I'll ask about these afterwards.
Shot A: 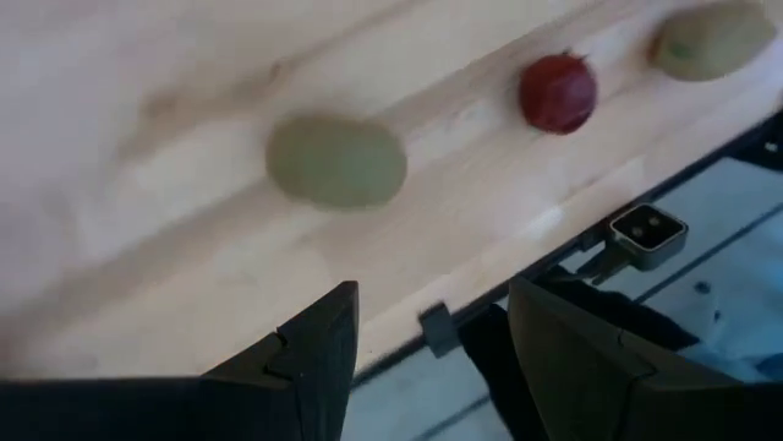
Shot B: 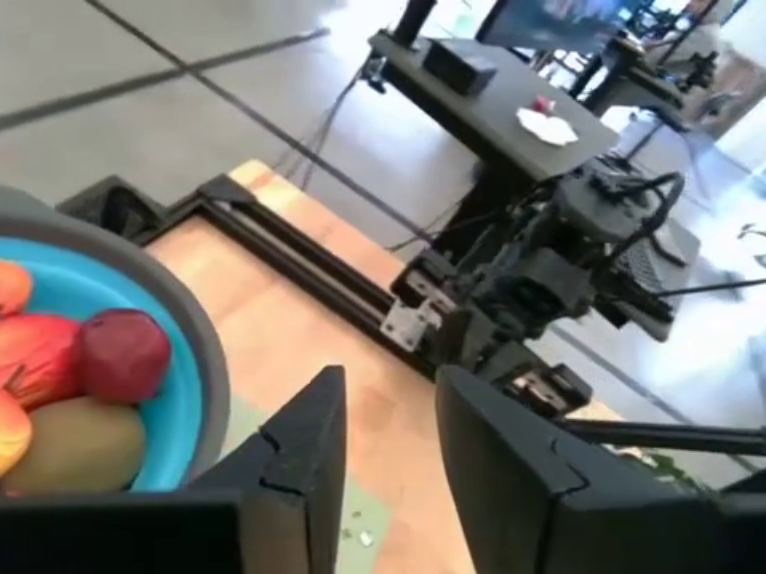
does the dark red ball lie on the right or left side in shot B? left
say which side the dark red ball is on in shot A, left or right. right
